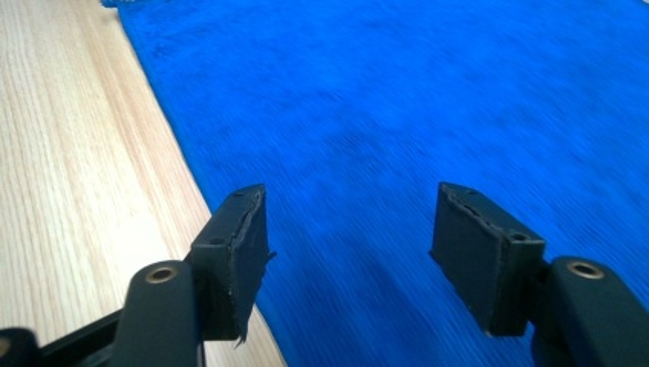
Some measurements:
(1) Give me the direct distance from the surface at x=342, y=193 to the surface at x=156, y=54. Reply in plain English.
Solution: Approximately 13.5 cm.
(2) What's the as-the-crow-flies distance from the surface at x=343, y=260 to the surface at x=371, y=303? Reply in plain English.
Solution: My estimate is 1.9 cm.
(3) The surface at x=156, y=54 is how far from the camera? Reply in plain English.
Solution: I'd estimate 18.7 cm.
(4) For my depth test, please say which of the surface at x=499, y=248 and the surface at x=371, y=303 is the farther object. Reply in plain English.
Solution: The more distant is the surface at x=371, y=303.
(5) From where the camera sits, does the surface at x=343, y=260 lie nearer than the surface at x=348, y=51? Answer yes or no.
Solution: yes
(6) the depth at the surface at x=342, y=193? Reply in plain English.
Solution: 14.5 cm from the camera.
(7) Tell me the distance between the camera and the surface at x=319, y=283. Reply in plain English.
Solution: It's roughly 12.6 cm from the lens.
